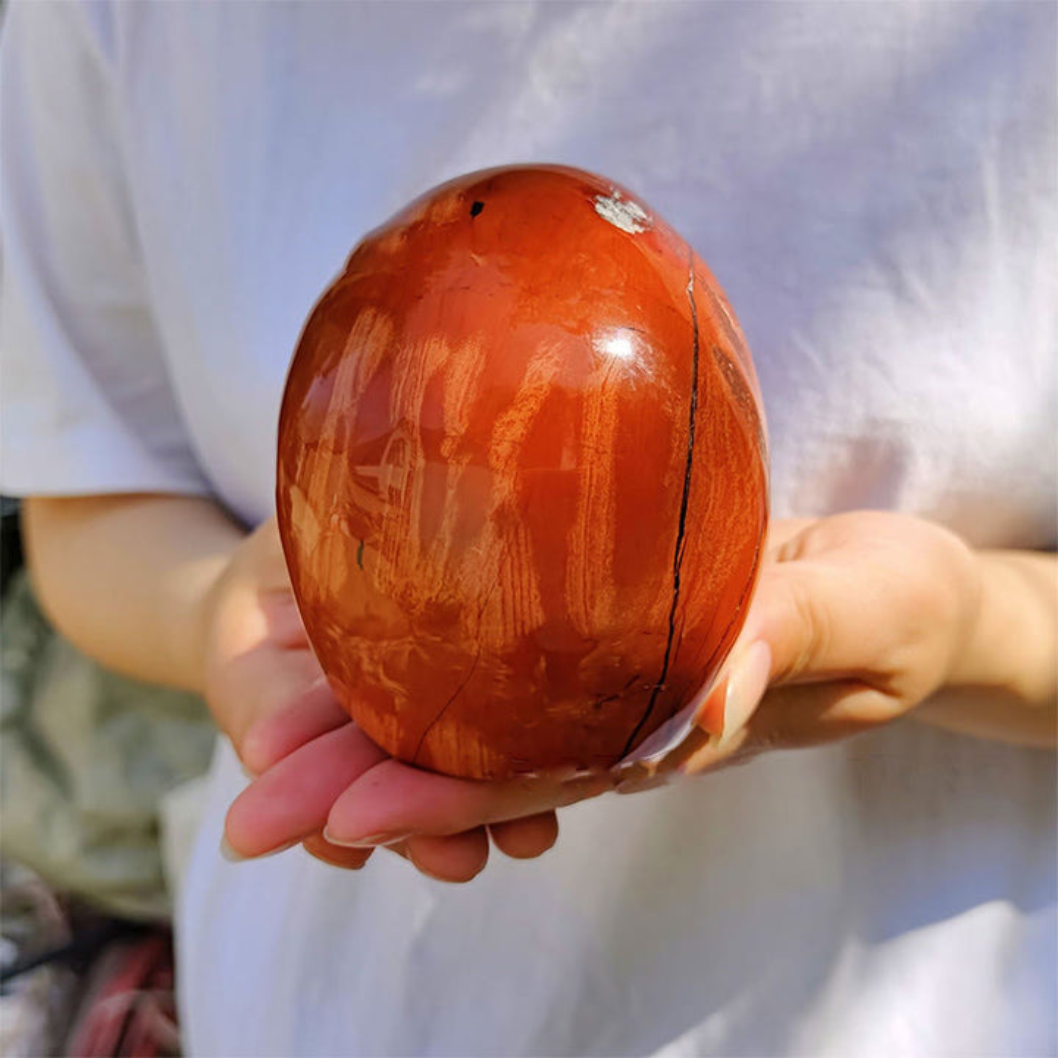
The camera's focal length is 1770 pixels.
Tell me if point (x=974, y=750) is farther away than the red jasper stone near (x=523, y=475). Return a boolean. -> true
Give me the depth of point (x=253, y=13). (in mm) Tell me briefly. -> The camera is 543 millimetres from point (x=253, y=13).
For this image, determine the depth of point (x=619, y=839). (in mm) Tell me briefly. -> Looks like 543 millimetres.
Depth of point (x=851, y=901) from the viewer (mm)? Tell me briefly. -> Depth: 529 millimetres.
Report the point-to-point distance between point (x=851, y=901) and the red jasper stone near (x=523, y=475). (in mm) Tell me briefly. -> It's about 207 millimetres.
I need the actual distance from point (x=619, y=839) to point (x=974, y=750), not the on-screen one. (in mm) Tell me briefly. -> My estimate is 111 millimetres.
